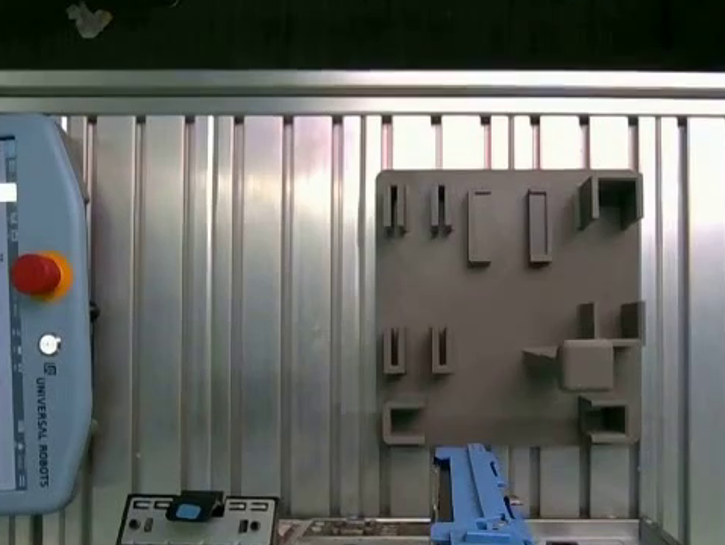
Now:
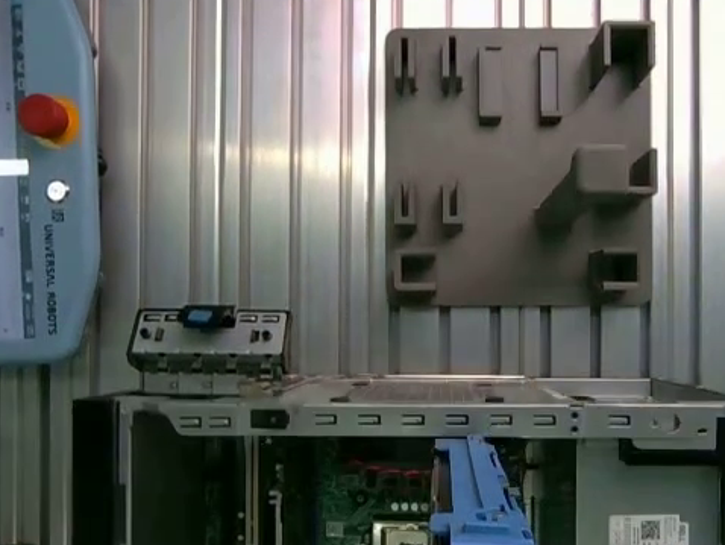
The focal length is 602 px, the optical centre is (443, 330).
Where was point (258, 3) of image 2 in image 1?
[249, 144]
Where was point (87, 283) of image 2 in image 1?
[79, 435]
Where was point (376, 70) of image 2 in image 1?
[366, 209]
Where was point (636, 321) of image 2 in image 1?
[625, 459]
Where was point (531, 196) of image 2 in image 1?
[520, 338]
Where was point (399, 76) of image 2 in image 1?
[389, 224]
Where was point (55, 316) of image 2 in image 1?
[47, 469]
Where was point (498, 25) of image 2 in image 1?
[487, 165]
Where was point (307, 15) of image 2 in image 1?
[297, 156]
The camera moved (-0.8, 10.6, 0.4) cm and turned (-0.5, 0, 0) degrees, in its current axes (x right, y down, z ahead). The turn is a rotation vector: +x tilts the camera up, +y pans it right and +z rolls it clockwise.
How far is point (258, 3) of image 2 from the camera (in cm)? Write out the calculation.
In image 1: (249, 144)
Lens distortion: small
Without the rotation = (249, 144) rotated by (0.5, 0, 0) degrees = (248, 138)
Parallax in y = 138 - 3 = 135 px
Pixels from centre = 138 - 330 = -192 px
Depth = (focal length * move down - pixels from centre * move ahead) / parallax = (602 * 10.6 - (-192) * 0.4) / 135 = (6381.2 - (-76.8)) / 135 = 6458 / 135 = 47.8 cm
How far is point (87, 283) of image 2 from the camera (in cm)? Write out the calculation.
In image 1: (79, 435)
Lens distortion: small
Without the rotation = (79, 435) rotated by (0.5, 0, 0) degrees = (80, 430)
Parallax in y = 430 - 283 = 147 px
Pixels from centre = 430 - 330 = 100 px
Depth = (focal length * move down - pixels from centre * move ahead) / parallax = (602 * 10.6 - 100 * 0.4) / 147 = (6381.2 - 40) / 147 = 6341.2 / 147 = 43.1 cm
